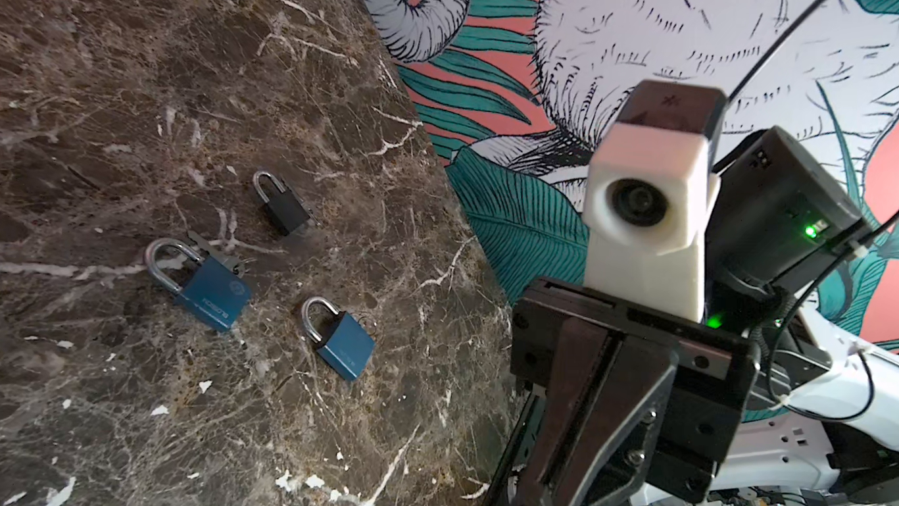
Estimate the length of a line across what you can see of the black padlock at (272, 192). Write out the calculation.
Real size ≈ 5.5 cm
Endpoints: (257, 172), (299, 227)
Size in the image = sqrt((299 - 257)^2 + (227 - 172)^2) = 69 px
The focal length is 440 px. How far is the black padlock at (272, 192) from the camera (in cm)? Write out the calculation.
Distance = focal length * real size / size in the image = 440 * 5.5 / 69 = 35.1 cm
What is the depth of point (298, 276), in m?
0.375
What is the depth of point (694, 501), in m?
0.190
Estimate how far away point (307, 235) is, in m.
0.396
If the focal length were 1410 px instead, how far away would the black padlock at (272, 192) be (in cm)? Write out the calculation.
Distance = focal length * real size / size in the image = 1410 * 5.5 / 69 = 112.4 cm
